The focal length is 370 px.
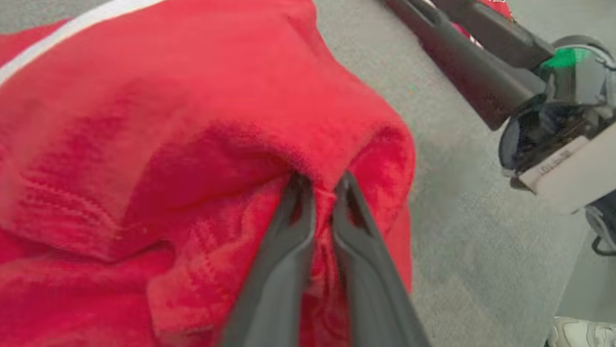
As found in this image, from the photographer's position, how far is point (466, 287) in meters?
0.258

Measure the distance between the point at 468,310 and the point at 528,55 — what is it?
0.168 meters

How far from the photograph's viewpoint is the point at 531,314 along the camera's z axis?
0.890 feet

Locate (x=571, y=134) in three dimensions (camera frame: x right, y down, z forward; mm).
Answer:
(96, -14, 132)

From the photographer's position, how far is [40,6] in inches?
8.91

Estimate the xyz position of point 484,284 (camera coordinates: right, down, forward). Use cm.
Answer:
(12.8, 8.0, 26.8)

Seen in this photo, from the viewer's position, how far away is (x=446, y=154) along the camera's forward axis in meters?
0.318

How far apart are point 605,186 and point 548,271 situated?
0.628 ft

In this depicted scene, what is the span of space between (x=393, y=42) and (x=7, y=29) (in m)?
0.322

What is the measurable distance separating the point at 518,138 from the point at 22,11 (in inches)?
11.19

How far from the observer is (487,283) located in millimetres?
270

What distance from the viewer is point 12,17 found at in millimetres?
213

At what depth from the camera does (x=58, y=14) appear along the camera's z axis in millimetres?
227

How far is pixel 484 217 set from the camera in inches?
11.81

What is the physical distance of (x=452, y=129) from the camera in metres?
0.342

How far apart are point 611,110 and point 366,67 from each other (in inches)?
9.04

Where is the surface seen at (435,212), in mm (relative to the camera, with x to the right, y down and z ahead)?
(95, 29, 277)
